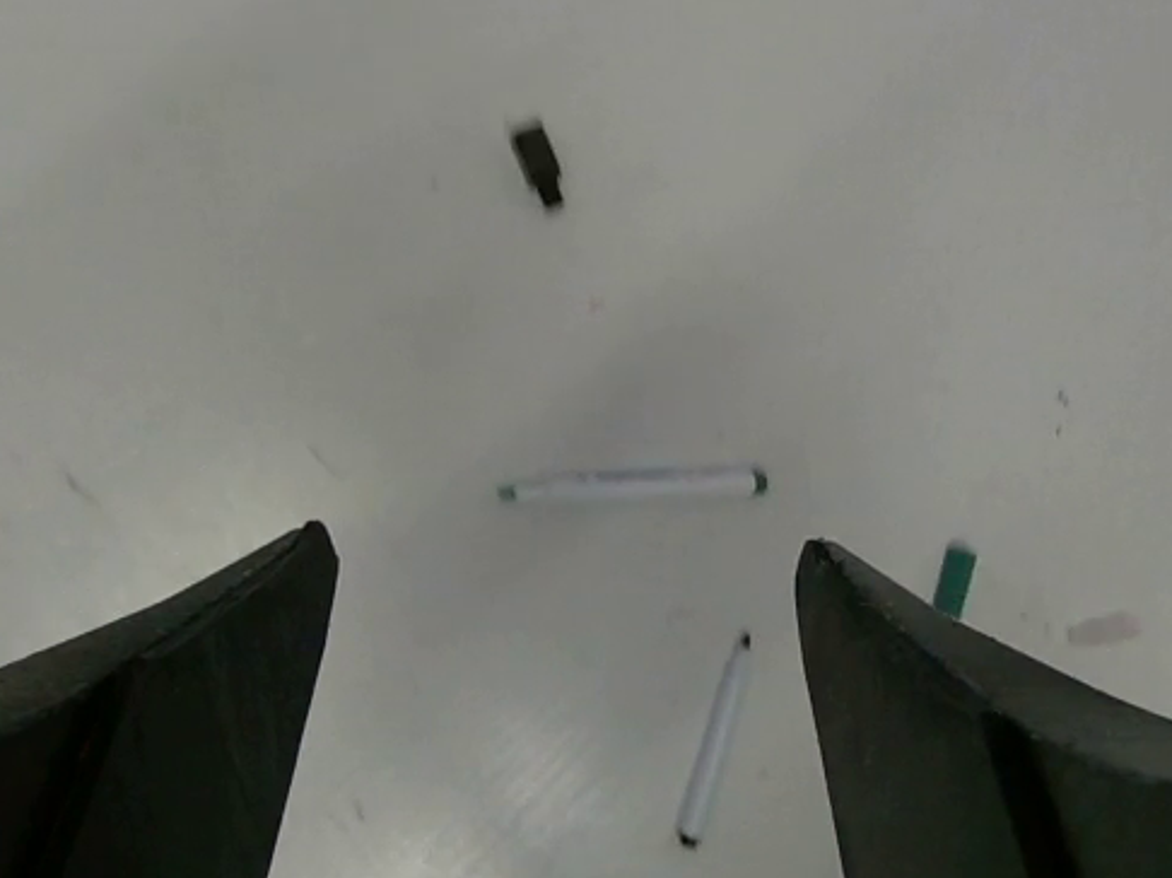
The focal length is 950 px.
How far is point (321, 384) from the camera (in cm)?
36.7
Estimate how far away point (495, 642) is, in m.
0.375
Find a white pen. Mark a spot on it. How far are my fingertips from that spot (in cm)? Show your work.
Where the fingertips would meet: at (564, 557), depth ≈ 14.9 cm
White pen: at (731, 691), depth ≈ 39.5 cm
Forward = object depth - fingertip depth = 39.5 - 14.9 = 24.6 cm
Right of the fingertips ≈ 6.0 cm
Down from the fingertips ≈ 8.5 cm
Straight-line distance = sqrt(forward^2 + right^2 + down^2) = sqrt(24.6^2 + 6.0^2 + 8.5^2) = 26.7 cm
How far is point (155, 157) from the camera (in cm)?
36.0
